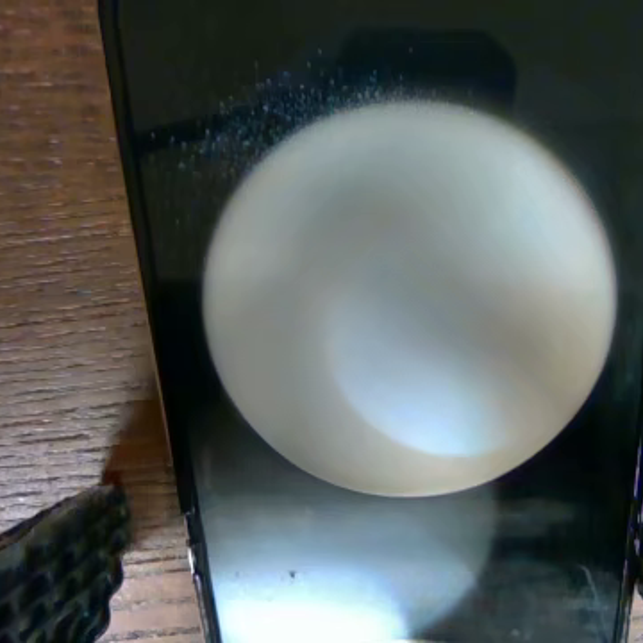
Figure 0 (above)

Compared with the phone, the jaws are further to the left in the image.
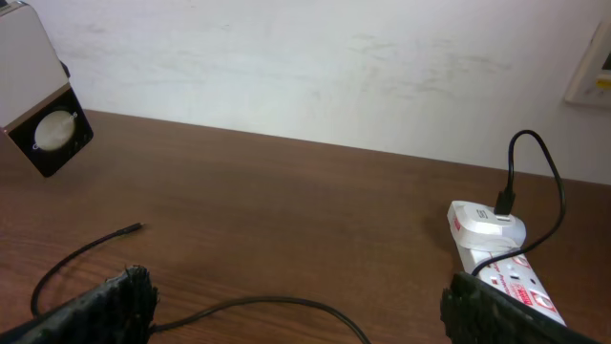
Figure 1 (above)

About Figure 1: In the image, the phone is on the left.
